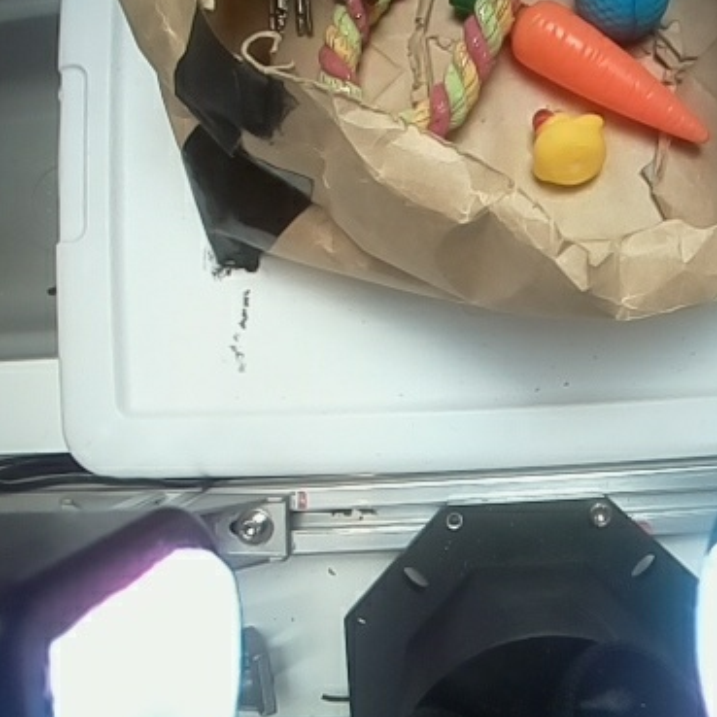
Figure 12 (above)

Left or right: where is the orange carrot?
right
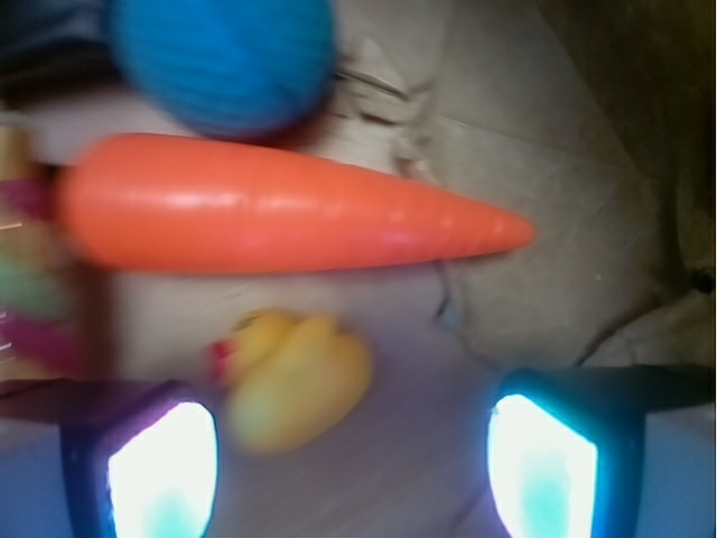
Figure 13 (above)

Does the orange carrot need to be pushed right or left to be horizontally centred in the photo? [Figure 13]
right
